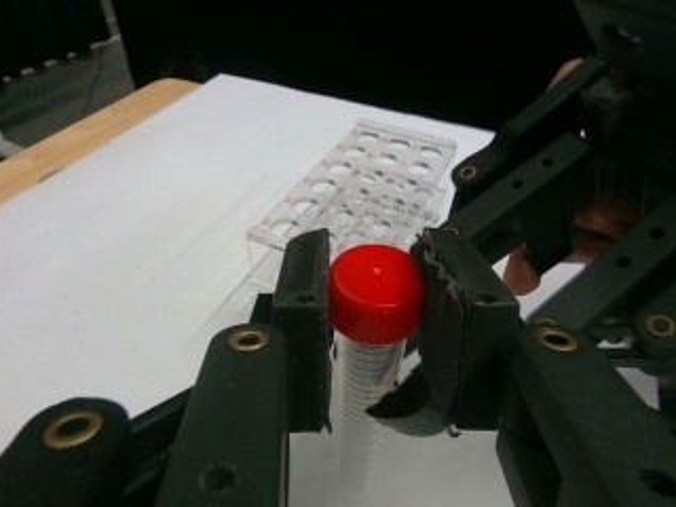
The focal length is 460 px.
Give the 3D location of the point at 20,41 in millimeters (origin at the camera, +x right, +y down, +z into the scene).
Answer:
(-1345, -899, 1895)

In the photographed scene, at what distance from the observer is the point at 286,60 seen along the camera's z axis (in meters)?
1.164

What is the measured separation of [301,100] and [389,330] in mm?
495

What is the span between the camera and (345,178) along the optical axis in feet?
0.972

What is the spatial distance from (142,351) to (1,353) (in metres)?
0.086

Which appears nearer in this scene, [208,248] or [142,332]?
[142,332]

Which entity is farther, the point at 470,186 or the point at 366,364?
the point at 470,186

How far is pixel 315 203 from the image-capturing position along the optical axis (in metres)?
0.284

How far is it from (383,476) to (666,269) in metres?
0.172

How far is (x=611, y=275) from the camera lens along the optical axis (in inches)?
4.27

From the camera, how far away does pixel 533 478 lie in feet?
0.216

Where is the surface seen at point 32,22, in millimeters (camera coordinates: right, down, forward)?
(-1304, -990, 1915)

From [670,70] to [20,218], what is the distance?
16.77 inches

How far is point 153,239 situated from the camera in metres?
0.355

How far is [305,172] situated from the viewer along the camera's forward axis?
432 mm

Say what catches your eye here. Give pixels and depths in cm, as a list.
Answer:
- red-capped tube (370, 317): 8.7 cm

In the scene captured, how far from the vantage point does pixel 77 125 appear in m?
0.522

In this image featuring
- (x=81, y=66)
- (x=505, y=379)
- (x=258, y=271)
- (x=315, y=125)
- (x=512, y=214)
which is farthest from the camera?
(x=81, y=66)
